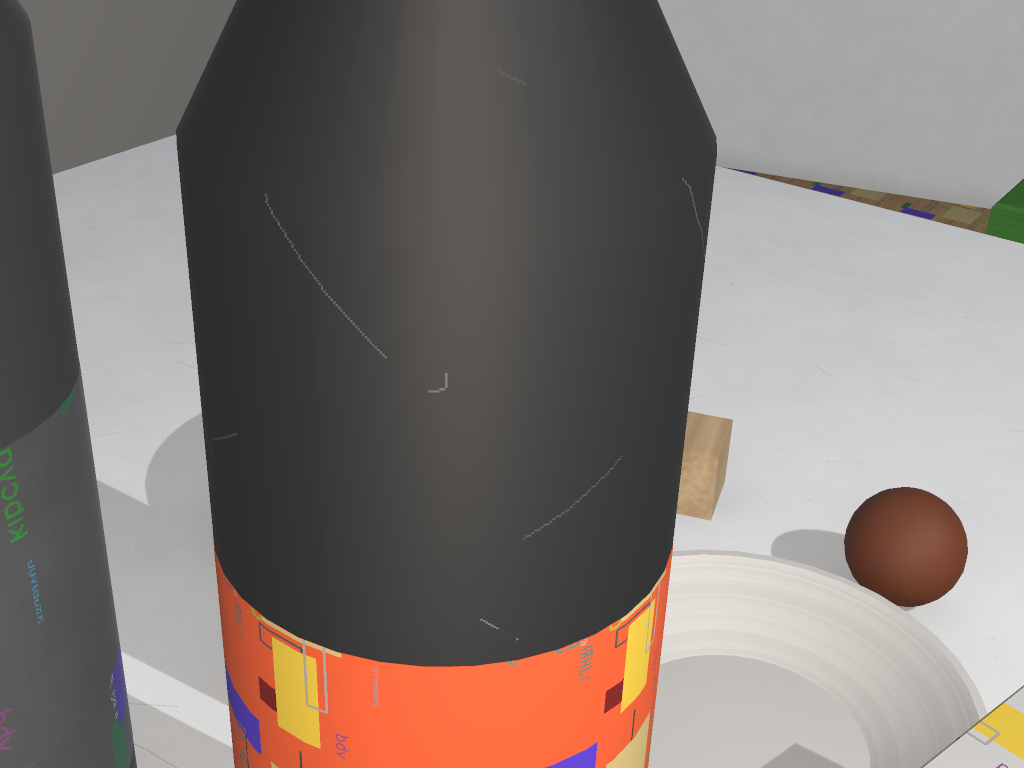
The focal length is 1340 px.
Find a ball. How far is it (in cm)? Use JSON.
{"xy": [906, 546], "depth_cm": 46.1}
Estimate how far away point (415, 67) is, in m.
0.181
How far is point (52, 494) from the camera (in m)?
0.290
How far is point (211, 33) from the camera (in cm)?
102.6
